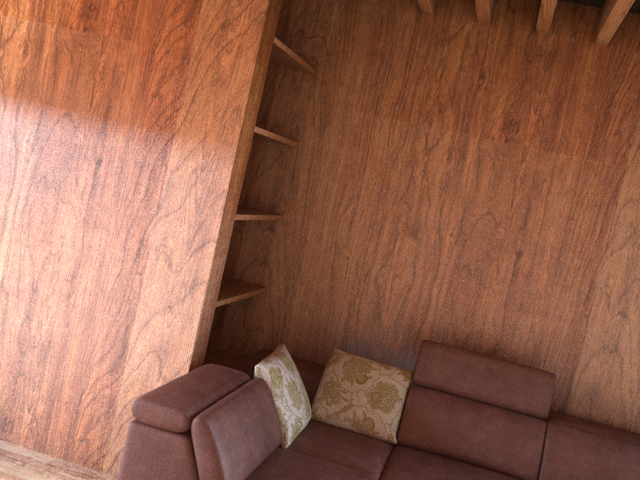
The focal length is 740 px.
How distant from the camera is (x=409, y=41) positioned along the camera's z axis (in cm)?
360

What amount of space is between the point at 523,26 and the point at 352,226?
1.28 m

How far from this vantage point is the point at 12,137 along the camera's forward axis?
3.18m

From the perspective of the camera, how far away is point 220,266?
10.1ft

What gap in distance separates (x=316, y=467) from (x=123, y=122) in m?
1.58

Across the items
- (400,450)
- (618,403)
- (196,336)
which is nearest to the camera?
(196,336)

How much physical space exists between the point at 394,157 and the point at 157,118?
3.94 ft

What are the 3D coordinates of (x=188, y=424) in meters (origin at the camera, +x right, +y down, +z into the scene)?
(-0.42, 0.59, 2.42)

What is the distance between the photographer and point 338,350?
138 inches

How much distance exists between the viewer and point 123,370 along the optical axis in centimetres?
308

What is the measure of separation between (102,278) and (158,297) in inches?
10.3

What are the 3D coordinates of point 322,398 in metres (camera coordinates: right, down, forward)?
(0.01, 0.72, 3.36)

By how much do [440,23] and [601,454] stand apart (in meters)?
2.13

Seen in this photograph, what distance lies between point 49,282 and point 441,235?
180cm

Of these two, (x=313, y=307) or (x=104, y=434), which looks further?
(x=313, y=307)

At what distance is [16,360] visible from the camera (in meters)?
3.20

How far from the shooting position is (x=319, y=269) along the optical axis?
3.74 metres

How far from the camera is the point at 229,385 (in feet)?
9.14

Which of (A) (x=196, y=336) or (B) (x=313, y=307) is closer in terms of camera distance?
(A) (x=196, y=336)

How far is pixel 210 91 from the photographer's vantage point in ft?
9.72

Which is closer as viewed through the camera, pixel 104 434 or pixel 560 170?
pixel 104 434

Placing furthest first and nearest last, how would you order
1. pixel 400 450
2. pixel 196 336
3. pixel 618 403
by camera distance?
1. pixel 618 403
2. pixel 400 450
3. pixel 196 336

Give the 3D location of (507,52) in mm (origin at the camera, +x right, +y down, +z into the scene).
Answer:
(907, -906, 3493)
